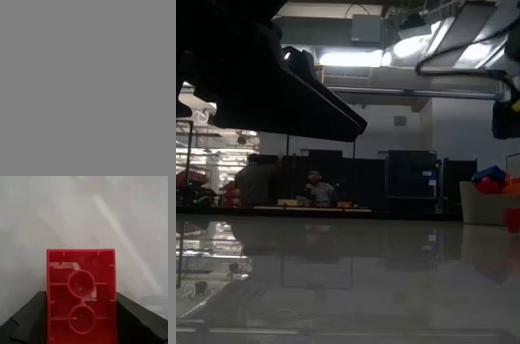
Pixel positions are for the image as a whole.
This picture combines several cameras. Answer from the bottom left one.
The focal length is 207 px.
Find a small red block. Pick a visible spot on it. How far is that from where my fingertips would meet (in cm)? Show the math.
Where the fingertips would meet: at (77, 302), depth ≈ 10.9 cm
Small red block: at (81, 302), depth ≈ 9.5 cm
Forward = object depth - fingertip depth = 9.5 - 10.9 = -1.4 cm
Right of the fingertips ≈ 0.0 cm
Down from the fingertips ≈ -0.2 cm
Distance = sqrt(forward^2 + right^2 + down^2) = sqrt((-1.4)^2 + 0.0^2 + (-0.2)^2) = 1.4 cm
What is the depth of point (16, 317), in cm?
7.5
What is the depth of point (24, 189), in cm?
12.8
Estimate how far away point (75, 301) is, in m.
0.10
